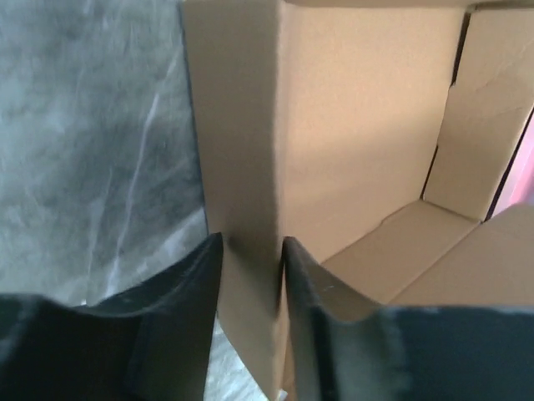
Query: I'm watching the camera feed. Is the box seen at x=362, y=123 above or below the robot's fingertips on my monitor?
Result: In the image, the box seen at x=362, y=123 is above the robot's fingertips.
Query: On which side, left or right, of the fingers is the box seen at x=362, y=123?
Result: Right, as far as I can tell.
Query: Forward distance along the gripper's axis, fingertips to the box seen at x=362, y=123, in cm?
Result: About 10.4 centimetres.
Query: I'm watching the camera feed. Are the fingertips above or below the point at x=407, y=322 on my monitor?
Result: The fingertips appear above the point at x=407, y=322 in the picture.
